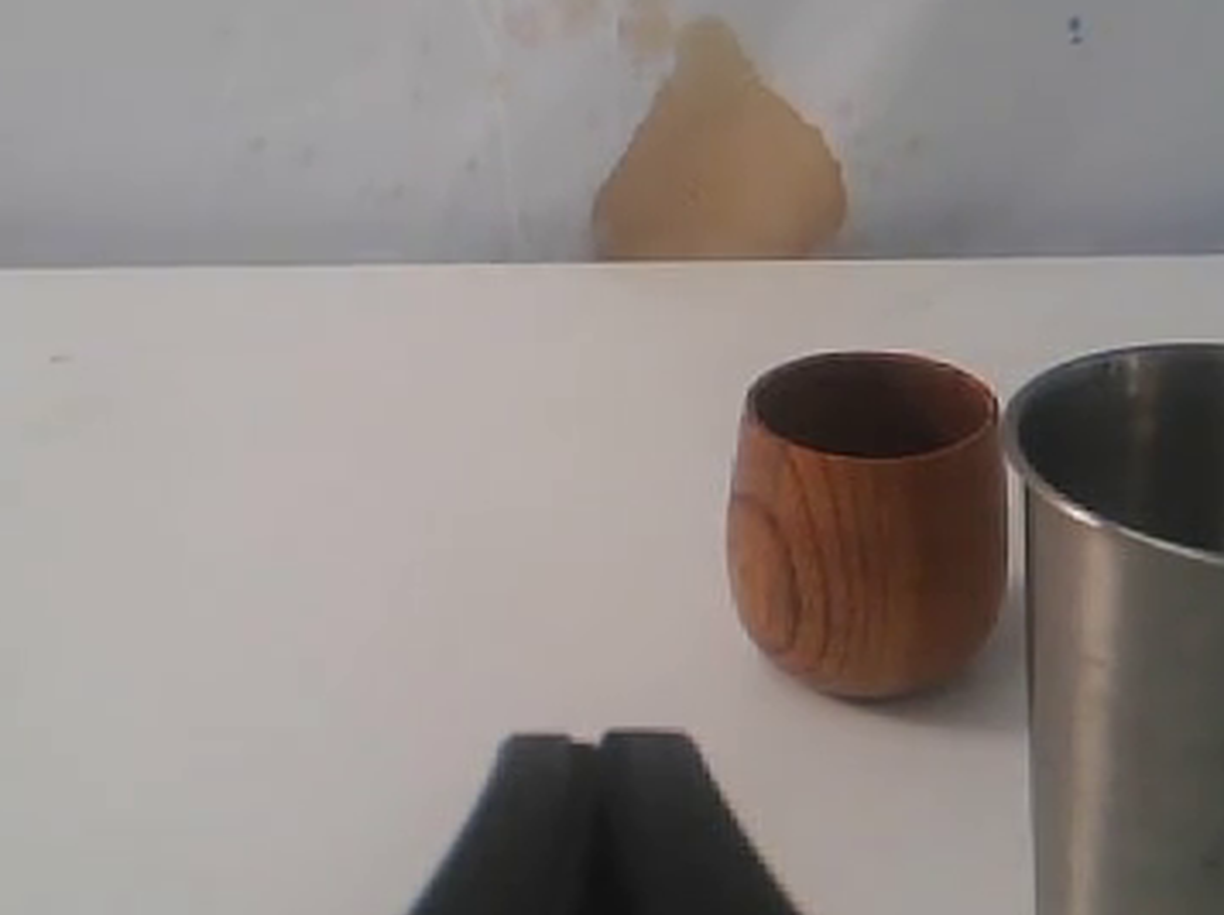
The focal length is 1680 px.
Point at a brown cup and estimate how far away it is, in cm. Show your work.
Pixel: (865, 522)
Edge pixels: (867, 354), (867, 697)
Apparent span = 697 - 354 = 343 px
Actual span: about 9.0 cm
Depth = focal length * actual span / apparent span = 1680 * 9.0 / 343 = 44.1 cm
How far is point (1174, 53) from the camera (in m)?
0.707
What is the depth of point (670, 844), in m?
0.097
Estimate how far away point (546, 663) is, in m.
0.466
